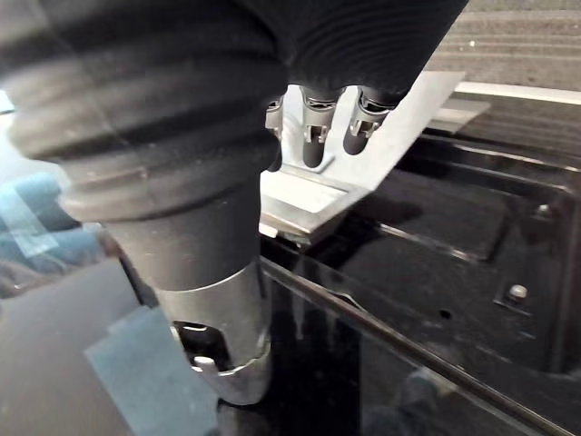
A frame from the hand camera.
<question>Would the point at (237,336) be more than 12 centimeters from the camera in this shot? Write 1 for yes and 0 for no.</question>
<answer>0</answer>
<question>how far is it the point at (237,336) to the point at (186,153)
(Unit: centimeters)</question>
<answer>I'd say 4 centimeters.</answer>
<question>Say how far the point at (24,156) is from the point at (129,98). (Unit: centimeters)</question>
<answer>Close to 2 centimeters.</answer>
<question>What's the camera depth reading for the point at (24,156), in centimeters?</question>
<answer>About 4 centimeters from the camera.</answer>
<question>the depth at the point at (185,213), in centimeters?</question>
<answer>About 6 centimeters.</answer>
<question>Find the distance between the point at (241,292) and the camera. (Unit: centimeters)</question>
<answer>Maybe 7 centimeters.</answer>
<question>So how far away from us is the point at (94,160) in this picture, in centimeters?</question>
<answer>Somewhere near 6 centimeters.</answer>
